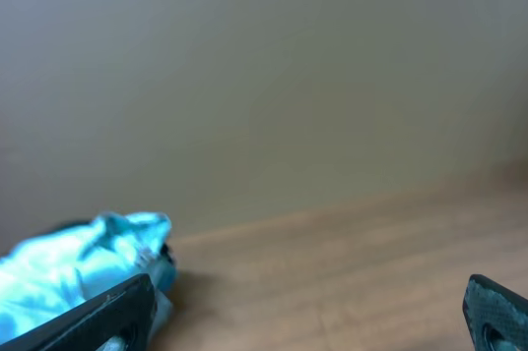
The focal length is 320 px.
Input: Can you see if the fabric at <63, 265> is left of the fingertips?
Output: Yep
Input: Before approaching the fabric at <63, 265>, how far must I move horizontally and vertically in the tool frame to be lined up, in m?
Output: 0.280 left and 0.173 down
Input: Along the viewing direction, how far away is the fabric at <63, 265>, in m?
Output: 0.356
